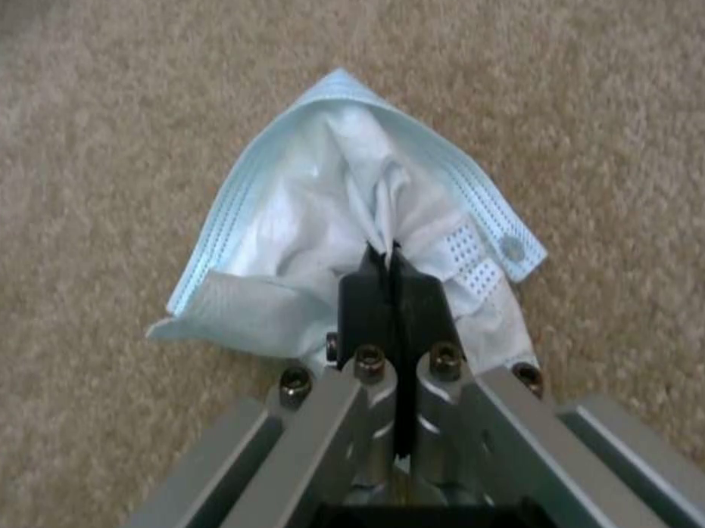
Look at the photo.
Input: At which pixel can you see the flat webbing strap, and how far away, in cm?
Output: This photo doesn't show any flat webbing strap.
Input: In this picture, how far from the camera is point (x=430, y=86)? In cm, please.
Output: Somewhere near 15.0 cm.
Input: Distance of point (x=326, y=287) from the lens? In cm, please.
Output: Looks like 13.1 cm.
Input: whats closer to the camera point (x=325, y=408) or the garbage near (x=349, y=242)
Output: Point (x=325, y=408) is in front.
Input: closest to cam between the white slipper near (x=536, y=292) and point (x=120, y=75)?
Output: I don't see the white slipper anywhere in the frame.
